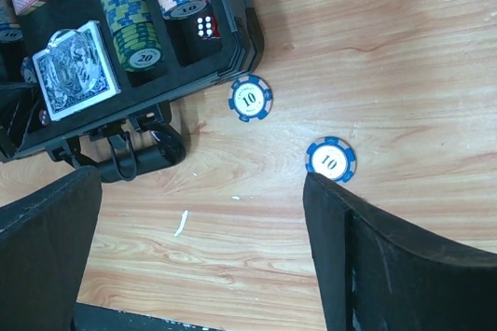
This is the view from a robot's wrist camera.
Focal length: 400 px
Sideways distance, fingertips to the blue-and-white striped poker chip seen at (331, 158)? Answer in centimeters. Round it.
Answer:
10 centimeters to the right
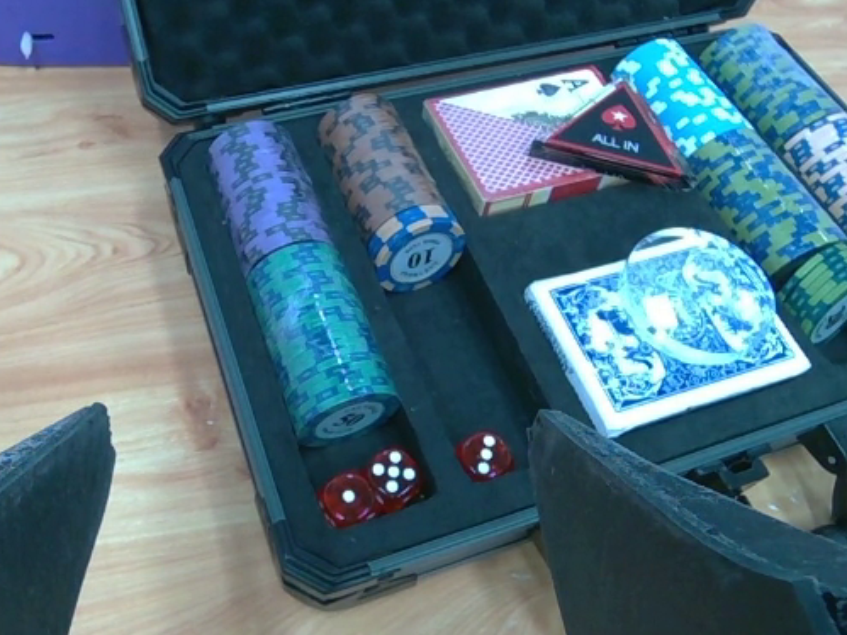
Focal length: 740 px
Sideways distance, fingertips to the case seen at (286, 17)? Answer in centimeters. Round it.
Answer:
2 centimeters to the left
